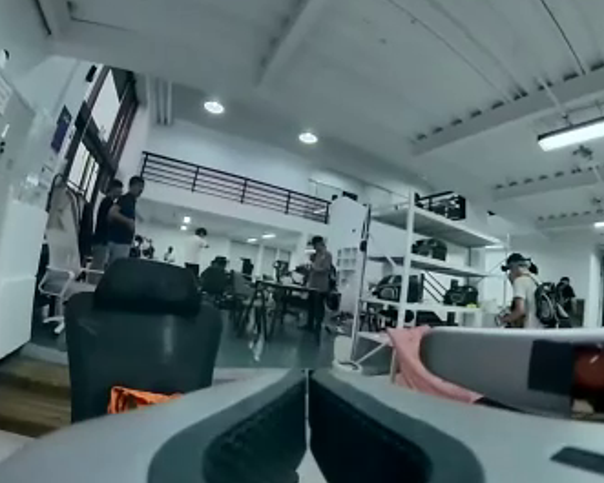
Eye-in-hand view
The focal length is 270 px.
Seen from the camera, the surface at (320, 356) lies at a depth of 295 centimeters.
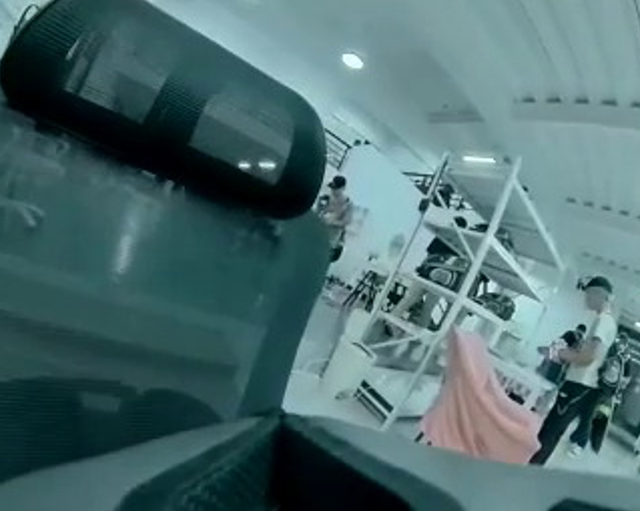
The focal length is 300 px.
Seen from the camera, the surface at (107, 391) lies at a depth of 24 centimeters.
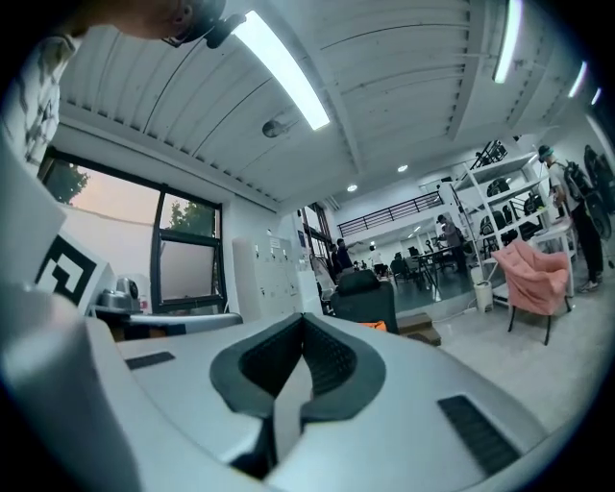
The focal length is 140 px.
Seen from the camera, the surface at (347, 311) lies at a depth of 110 centimeters.
